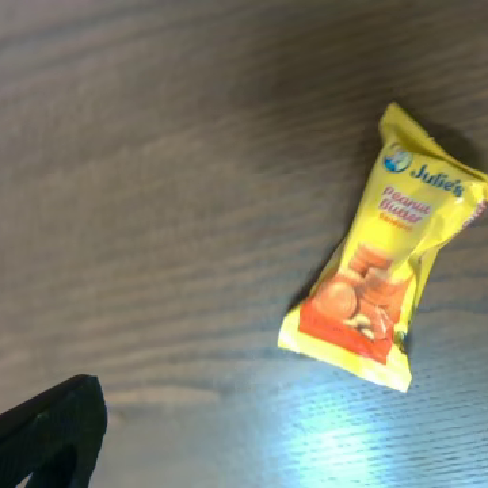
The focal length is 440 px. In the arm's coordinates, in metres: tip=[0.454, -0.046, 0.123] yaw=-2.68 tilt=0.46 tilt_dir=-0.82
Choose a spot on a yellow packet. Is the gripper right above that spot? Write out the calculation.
Yellow packet: at (427, 194)
Going straight down, the gripper lands at: (333, 316)
Offset right in the image ≈ 0.040 m
Offset up in the image ≈ 0.054 m
Image right, in the arm's axes = (cos(yaw), sin(yaw)) = (cos(-2.68), sin(-2.68)) = (-0.895, -0.445)
Image up, in the arm's axes = (-sin(yaw), cos(yaw)) = (0.445, -0.895)
Move = offset right * image right + offset up * image up = 0.040 * (-0.895, -0.445) + 0.054 * (0.445, -0.895) = (-0.012, -0.066) m
New position = tip + move = (0.454, -0.046) + (-0.012, -0.066) = (0.442, -0.112) m
Distance to move = sqrt((-0.012)^2 + (-0.066)^2) = 0.067 m
Lined up (within 0.02 m)? 0.067 >= 0.02, so no
